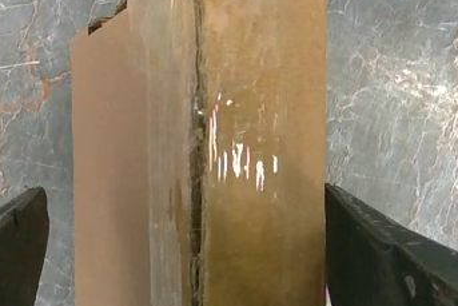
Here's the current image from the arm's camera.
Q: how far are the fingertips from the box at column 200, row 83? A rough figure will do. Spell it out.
forty-nine millimetres
